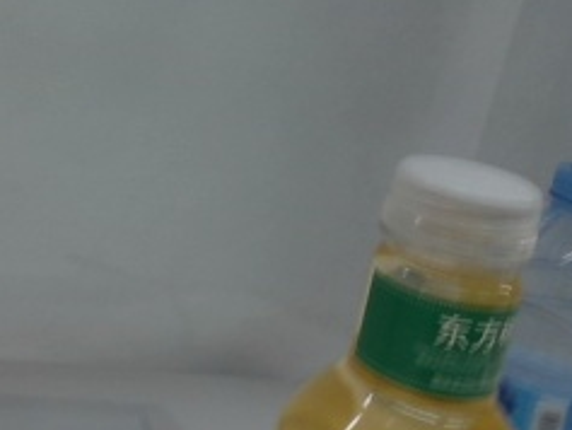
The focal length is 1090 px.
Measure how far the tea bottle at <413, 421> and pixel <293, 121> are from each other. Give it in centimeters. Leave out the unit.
29.6
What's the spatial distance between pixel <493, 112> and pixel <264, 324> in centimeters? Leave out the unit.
16.5
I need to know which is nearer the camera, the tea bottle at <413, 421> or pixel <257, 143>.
tea bottle at <413, 421>
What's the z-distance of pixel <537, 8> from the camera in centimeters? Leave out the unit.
57.8
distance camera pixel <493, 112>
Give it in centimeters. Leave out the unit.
59.9
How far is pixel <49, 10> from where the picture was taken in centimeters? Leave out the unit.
49.8
